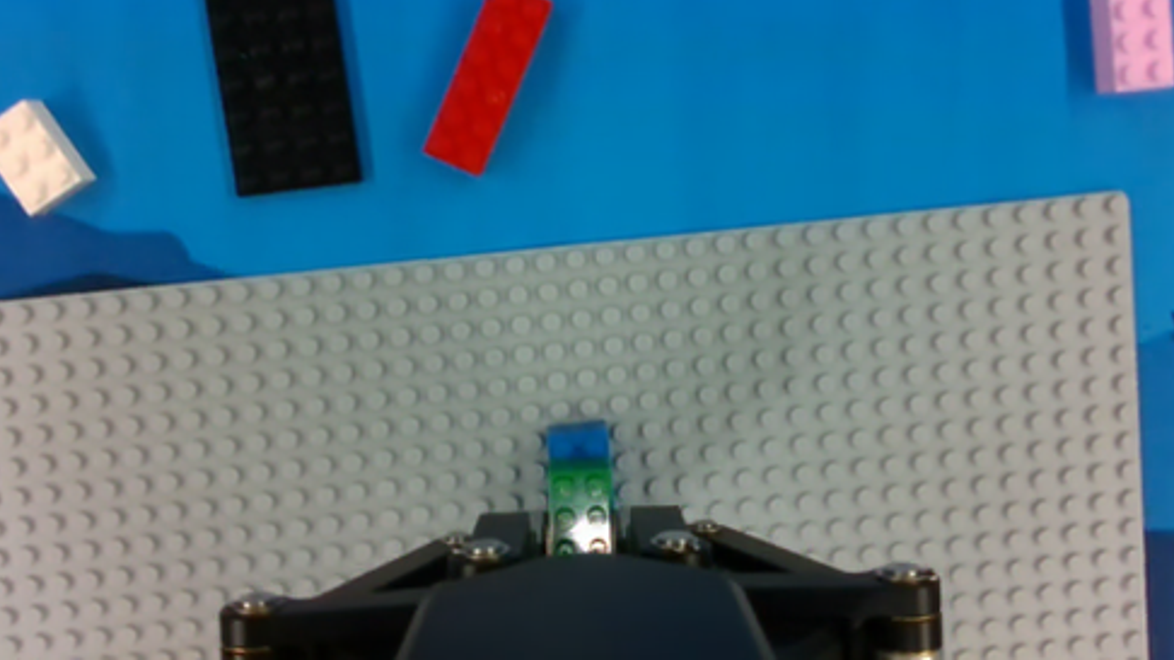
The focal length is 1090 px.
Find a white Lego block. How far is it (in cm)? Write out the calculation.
Location: (32, 153)
Opposite edges: (4, 115), (64, 199)
Size in pixels = √((64 − 4)² + (199 − 115)²) = 103 px
Real size ≈ 2.5 cm
Distance = focal length × real size / size in pixels = 1090 × 2.5 / 103 = 26.5 cm
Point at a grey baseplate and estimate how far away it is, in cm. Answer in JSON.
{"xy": [102, 458], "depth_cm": 28.4}
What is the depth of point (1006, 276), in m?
0.290
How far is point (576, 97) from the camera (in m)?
0.283
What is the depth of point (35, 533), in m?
0.287
